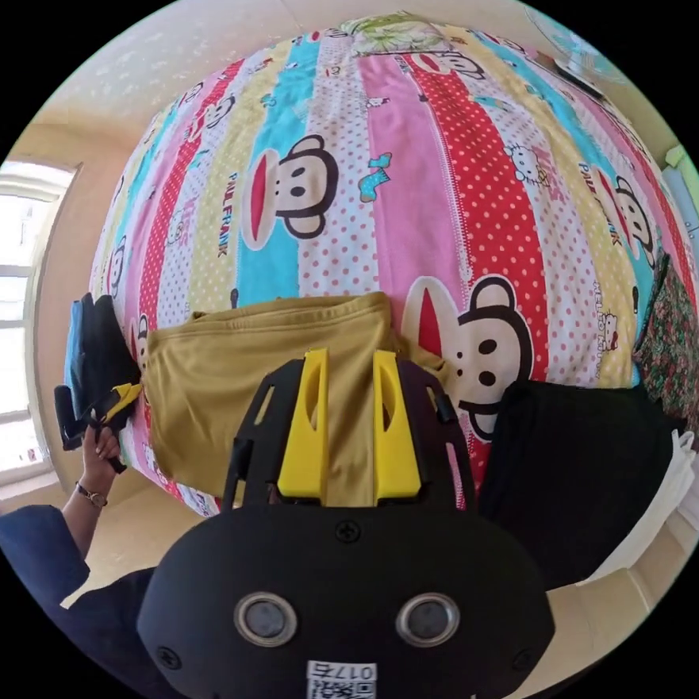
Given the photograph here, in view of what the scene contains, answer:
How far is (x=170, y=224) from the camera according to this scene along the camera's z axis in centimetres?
32.5

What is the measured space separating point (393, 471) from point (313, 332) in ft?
0.644

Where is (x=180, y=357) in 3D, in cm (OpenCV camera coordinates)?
(-25.4, 0.9, 27.8)

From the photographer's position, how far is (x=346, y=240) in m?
0.253

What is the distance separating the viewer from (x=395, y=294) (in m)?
0.239

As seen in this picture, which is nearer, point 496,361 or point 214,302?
point 496,361

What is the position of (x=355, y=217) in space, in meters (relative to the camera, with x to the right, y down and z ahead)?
(0.007, -0.162, 0.248)

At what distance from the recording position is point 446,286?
8.81 inches

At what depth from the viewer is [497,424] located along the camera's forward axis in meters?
0.195

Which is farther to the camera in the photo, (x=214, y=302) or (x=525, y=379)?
(x=214, y=302)

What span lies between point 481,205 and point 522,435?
0.816 feet

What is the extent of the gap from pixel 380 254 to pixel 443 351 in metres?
0.130

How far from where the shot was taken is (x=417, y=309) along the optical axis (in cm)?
23.2

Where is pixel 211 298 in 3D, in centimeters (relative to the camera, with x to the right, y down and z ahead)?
(-20.9, -7.9, 29.6)

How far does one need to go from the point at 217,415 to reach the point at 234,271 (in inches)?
8.04

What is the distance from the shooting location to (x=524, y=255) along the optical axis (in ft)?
0.644

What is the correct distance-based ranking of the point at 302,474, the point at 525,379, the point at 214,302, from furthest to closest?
1. the point at 214,302
2. the point at 525,379
3. the point at 302,474

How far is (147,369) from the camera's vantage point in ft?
0.958

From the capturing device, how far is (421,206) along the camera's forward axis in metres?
0.226

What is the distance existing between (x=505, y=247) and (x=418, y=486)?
26.6 cm

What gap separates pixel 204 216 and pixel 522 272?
47.7 centimetres

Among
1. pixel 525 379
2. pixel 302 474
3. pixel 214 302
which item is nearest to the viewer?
pixel 302 474
